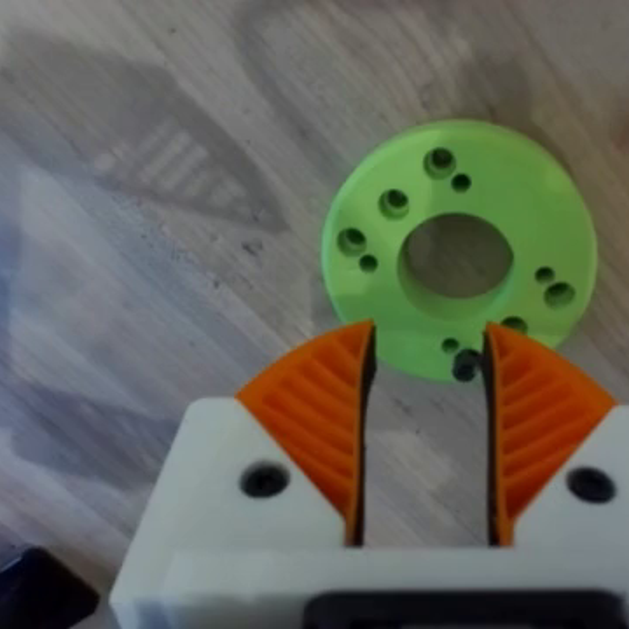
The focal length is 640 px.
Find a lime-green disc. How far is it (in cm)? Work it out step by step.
Position in the image: (462, 166)
Endpoints: (328, 287), (584, 204)
Apparent size = √((584 − 328)² + (287 − 204)²) = 269 px
Real size ≈ 8.6 cm
Distance = focal length × real size ÷ apparent size = 640 × 8.6 ÷ 269 = 20.5 cm
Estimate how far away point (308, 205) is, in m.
0.22
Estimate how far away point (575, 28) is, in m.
0.19
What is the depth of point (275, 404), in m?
0.14
